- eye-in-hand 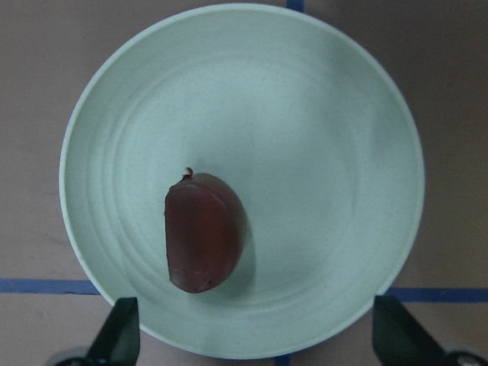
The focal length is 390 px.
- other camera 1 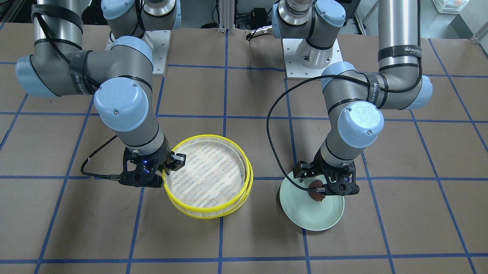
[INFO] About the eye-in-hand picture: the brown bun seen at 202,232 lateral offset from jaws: left: 2.3cm
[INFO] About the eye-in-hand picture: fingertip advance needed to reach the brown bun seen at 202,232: 3.9cm
